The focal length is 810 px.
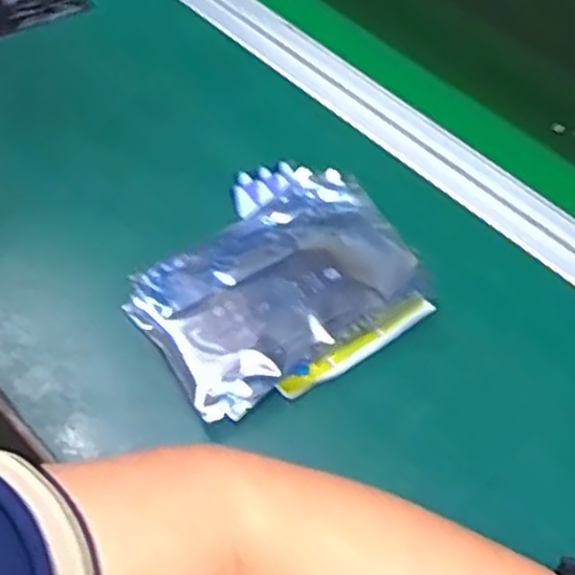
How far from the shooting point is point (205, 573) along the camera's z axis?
1.024 feet

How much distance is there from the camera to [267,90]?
552 mm

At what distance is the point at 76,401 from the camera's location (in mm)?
437

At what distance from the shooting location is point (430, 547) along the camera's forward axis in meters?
0.332

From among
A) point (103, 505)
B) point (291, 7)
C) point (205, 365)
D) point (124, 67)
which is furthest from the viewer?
point (291, 7)

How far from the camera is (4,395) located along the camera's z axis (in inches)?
17.50

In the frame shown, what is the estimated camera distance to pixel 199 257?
1.560 feet

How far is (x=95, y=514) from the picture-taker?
0.303m

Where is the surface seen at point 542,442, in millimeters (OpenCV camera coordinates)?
(158, 96, 506)

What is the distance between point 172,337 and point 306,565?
0.532ft

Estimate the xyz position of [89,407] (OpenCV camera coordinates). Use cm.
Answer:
(-10.7, 6.5, 43.5)

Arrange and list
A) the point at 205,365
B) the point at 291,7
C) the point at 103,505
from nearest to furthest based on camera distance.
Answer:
the point at 103,505, the point at 205,365, the point at 291,7

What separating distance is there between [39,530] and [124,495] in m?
0.049

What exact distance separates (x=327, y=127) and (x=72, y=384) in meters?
0.243

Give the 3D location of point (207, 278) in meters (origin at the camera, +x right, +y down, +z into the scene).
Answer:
(-0.046, -0.005, 0.466)

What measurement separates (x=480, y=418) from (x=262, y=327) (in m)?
0.165

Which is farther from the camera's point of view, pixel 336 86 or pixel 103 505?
pixel 336 86

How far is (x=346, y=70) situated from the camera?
1.925 feet

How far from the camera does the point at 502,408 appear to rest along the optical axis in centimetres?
51.5

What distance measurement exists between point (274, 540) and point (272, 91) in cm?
32.5

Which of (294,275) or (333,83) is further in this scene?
(333,83)
